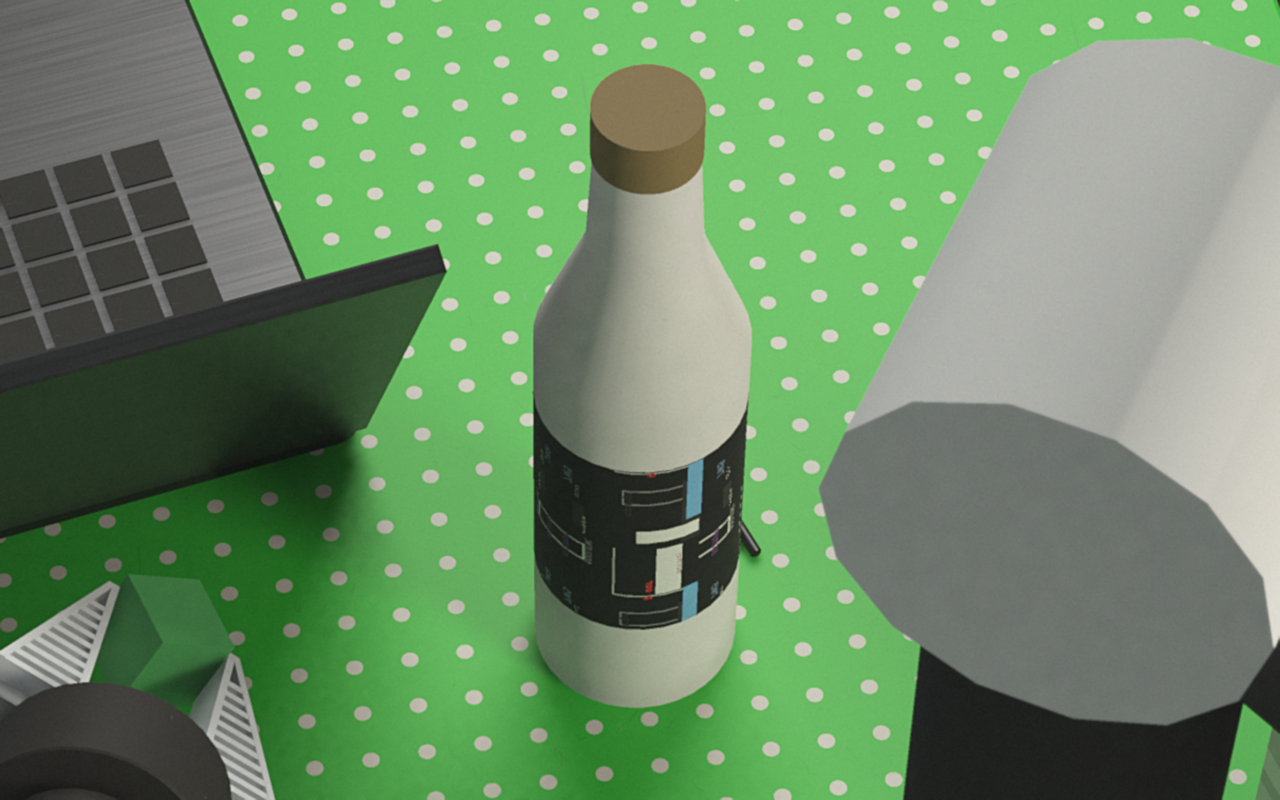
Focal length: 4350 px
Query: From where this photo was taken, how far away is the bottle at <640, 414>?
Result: 1.17 m.
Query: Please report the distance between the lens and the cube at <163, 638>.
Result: 1.16 m.
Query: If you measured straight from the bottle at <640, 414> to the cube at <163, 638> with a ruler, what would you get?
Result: 0.14 m.
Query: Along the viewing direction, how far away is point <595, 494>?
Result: 1.20 m.
